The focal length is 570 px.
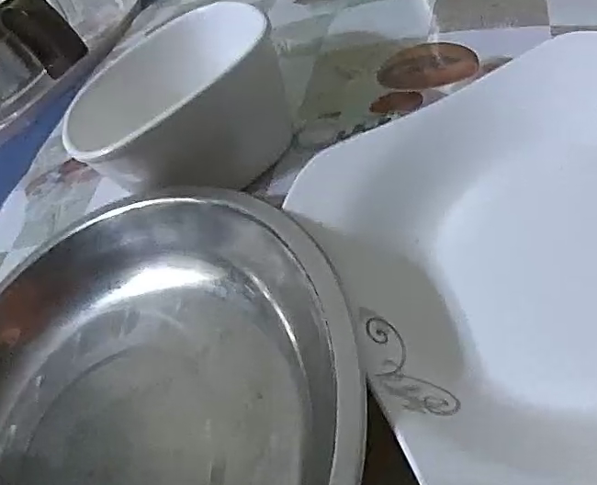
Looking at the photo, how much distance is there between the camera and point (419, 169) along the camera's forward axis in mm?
204

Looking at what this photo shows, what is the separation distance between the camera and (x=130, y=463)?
0.192 meters

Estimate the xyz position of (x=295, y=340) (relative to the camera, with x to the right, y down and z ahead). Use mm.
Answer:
(-1, 32, 183)

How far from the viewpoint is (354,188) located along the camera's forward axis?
0.655ft

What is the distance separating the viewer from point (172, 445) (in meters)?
0.189

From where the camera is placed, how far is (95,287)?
24.8 centimetres

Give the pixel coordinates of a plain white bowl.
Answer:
[179, 91]

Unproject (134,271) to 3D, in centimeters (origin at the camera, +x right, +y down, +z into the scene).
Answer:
(-7.2, 1.1, 24.2)

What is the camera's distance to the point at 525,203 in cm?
18.9

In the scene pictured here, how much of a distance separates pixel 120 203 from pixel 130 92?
93 mm

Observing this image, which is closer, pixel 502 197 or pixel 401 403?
pixel 401 403

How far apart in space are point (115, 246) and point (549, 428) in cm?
19.0

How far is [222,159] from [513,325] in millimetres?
147

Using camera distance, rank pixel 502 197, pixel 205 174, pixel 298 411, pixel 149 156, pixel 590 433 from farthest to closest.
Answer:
pixel 205 174 > pixel 149 156 > pixel 502 197 > pixel 298 411 > pixel 590 433

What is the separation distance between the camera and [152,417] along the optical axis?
7.93 inches

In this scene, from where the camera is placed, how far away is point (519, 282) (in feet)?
0.557

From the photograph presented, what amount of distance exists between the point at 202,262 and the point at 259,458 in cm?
8.7

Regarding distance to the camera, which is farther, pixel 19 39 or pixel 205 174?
pixel 19 39

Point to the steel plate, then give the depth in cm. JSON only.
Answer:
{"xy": [142, 422], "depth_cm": 20.2}
